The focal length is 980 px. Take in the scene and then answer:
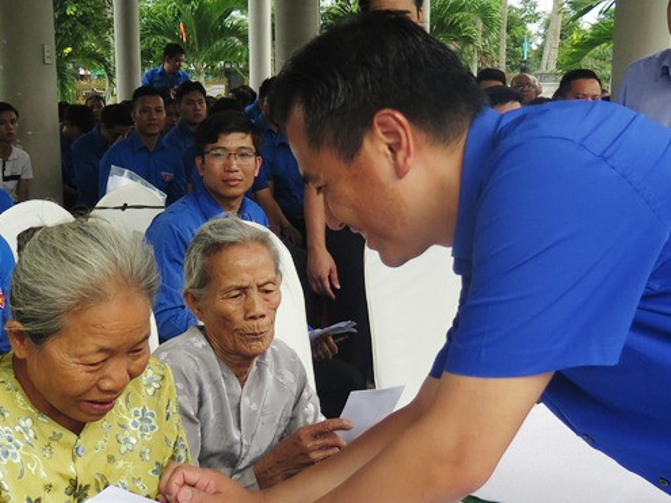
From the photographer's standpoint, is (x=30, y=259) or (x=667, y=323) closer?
(x=667, y=323)

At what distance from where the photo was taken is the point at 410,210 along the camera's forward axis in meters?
1.25

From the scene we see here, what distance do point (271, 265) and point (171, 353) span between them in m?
0.32

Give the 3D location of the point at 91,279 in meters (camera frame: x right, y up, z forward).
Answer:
(-0.38, -0.04, 1.53)

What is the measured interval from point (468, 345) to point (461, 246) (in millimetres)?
198

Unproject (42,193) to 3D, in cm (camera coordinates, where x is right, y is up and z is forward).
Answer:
(-253, 50, 844)

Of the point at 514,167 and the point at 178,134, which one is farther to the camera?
the point at 178,134

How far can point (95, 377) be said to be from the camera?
154 centimetres

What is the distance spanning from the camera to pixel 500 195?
1103 mm

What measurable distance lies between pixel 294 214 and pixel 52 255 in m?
4.37

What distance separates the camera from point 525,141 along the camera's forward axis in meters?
1.12

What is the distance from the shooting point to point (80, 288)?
1522 millimetres

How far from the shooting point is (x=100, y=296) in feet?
5.04

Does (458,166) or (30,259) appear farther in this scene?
(30,259)

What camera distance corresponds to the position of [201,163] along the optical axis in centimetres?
392

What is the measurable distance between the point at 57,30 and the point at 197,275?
62.2 feet

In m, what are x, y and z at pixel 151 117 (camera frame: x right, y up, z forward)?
(-1.31, 0.95, 6.94)

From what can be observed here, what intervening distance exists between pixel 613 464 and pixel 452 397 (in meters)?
0.95

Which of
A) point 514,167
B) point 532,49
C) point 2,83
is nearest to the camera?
point 514,167

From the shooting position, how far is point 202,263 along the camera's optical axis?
7.48 feet

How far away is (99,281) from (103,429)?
11.8 inches

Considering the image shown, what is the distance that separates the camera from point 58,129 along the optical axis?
8705 mm

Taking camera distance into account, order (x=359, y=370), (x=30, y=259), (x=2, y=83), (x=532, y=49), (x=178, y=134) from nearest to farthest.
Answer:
(x=30, y=259) → (x=359, y=370) → (x=178, y=134) → (x=2, y=83) → (x=532, y=49)
